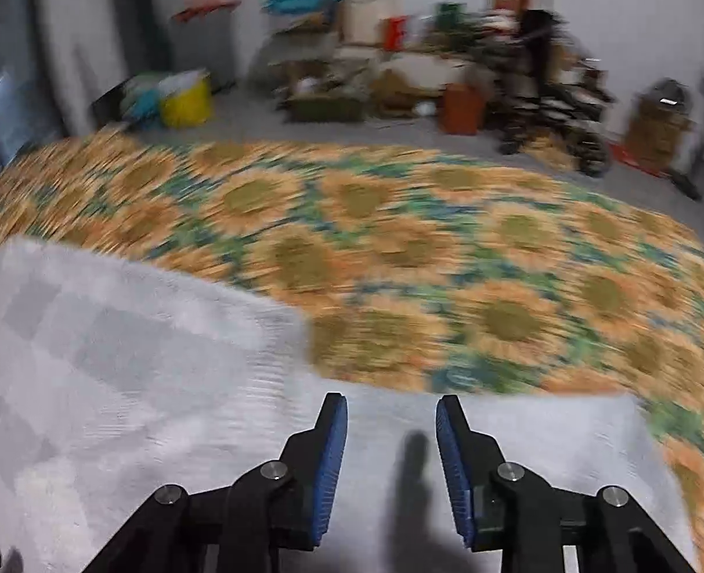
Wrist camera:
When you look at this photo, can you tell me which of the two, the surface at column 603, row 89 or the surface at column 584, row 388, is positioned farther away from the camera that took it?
the surface at column 603, row 89
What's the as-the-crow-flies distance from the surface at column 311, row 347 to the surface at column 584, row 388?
0.170 metres
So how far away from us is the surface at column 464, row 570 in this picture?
0.108 metres
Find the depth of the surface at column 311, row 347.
0.200 metres
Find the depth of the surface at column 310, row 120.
1.814 metres
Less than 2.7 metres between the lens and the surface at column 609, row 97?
yes
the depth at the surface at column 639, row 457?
0.136 metres
